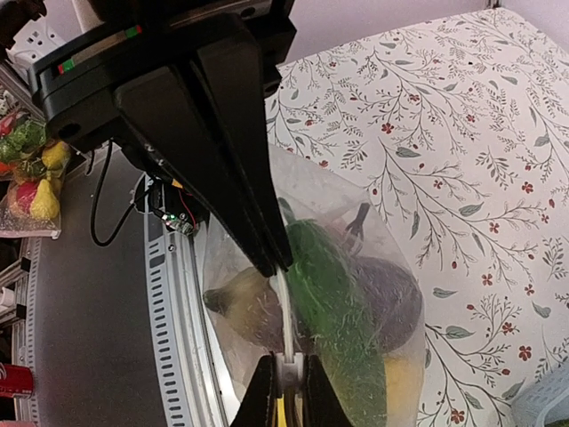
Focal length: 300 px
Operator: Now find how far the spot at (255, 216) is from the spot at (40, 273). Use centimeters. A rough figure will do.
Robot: 65 centimeters.
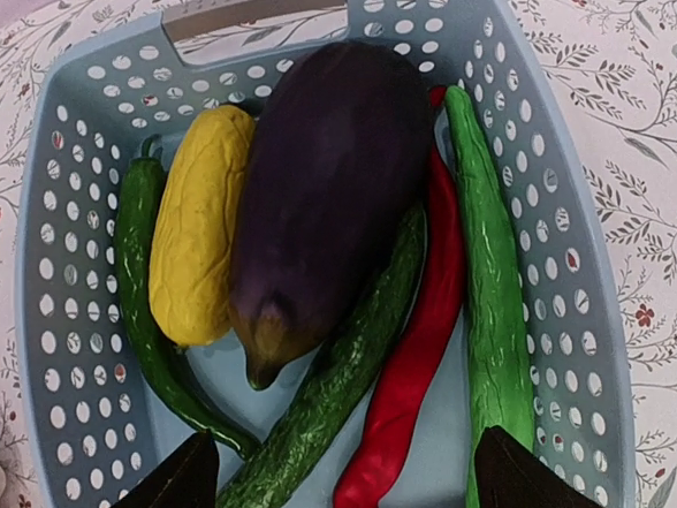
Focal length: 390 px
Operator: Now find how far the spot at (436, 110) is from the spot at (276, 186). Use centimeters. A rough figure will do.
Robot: 11 centimeters.
